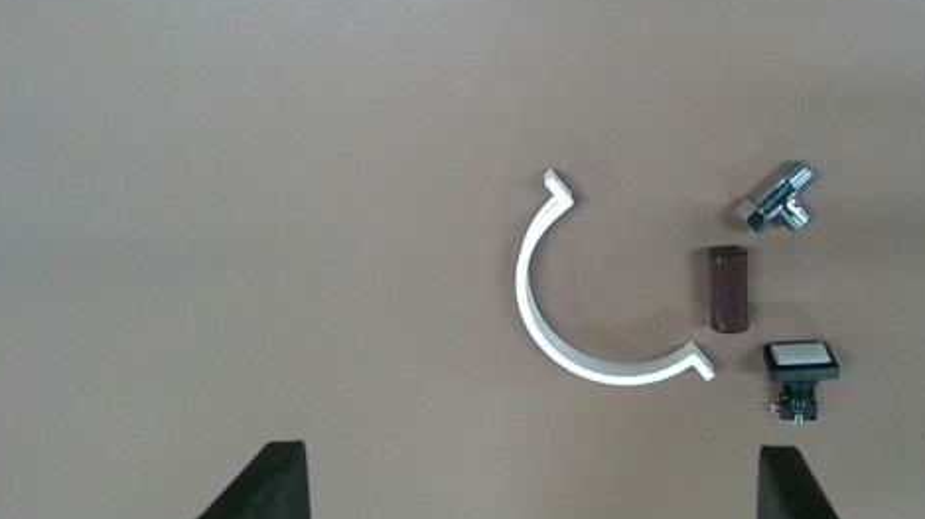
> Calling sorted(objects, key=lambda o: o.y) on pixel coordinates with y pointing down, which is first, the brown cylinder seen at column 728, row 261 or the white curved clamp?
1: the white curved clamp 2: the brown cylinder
2
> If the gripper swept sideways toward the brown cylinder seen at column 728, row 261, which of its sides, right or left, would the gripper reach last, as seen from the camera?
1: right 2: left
1
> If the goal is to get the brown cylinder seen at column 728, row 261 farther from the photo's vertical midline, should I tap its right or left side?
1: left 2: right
1
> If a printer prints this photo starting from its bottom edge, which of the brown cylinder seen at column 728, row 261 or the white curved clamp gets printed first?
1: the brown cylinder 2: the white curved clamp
2
